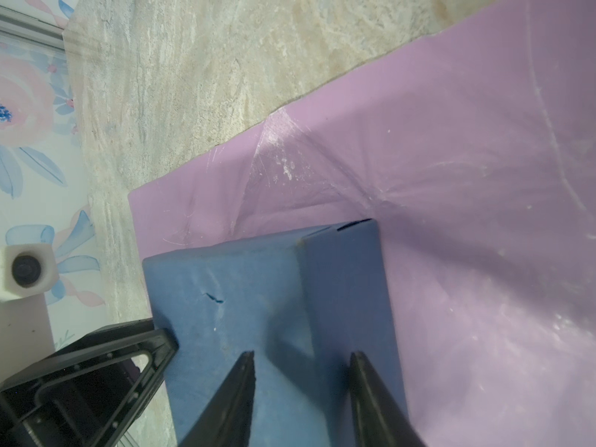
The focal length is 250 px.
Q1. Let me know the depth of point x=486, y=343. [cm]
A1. Approximately 11.7cm.

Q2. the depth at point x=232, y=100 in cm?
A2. Approximately 20.2cm.

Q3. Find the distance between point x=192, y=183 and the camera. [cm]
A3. Approximately 25.1cm.

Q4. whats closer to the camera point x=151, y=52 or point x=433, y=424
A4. Point x=433, y=424.

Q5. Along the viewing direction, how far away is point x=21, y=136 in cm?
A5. Approximately 45.4cm.

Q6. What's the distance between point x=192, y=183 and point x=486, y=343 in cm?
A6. Approximately 25.3cm.

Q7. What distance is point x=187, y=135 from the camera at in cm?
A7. Approximately 24.7cm.

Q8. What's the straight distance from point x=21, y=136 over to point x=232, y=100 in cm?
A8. Approximately 51.0cm.

